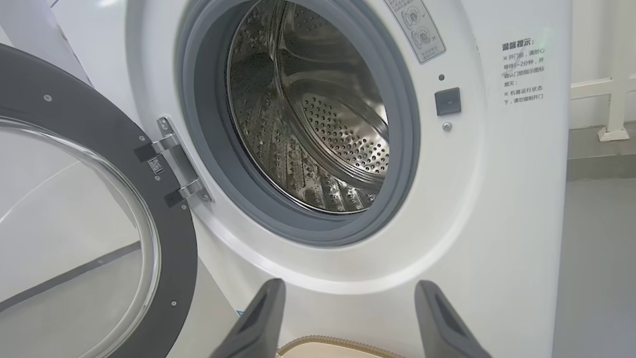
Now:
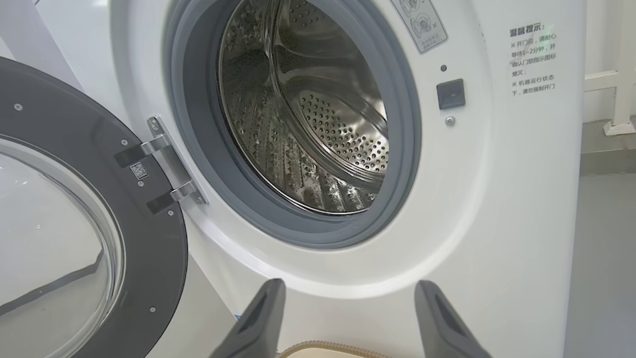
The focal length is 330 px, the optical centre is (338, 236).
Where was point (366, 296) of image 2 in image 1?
[366, 292]
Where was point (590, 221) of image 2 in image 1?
[583, 224]
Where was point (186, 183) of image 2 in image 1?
[193, 181]
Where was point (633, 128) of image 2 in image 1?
[627, 134]
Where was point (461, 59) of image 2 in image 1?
[458, 69]
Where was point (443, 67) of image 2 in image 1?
[441, 77]
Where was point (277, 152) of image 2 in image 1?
[280, 152]
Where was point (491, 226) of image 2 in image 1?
[485, 225]
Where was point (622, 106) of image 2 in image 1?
[616, 113]
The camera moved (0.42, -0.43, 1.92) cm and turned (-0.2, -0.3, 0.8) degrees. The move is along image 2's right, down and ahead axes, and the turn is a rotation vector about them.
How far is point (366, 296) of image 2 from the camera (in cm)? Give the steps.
Same point in image 1: (366, 292)
Lens distortion: small
With the camera's turn undone = (366, 292) rotated by (0.2, 0.3, -0.8) degrees = (368, 290)
Disparity in y = 290 - 296 = -6 px, too small to triangulate
Depth ≈ 45.8 cm
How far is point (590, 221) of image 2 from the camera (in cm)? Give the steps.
Same point in image 1: (583, 224)
Lens distortion: small
With the camera's turn undone = (583, 224) rotated by (0.2, 0.3, -0.8) degrees = (586, 219)
Disparity in x = 586 - 590 = -4 px, too small to triangulate
Depth ≈ 74.6 cm
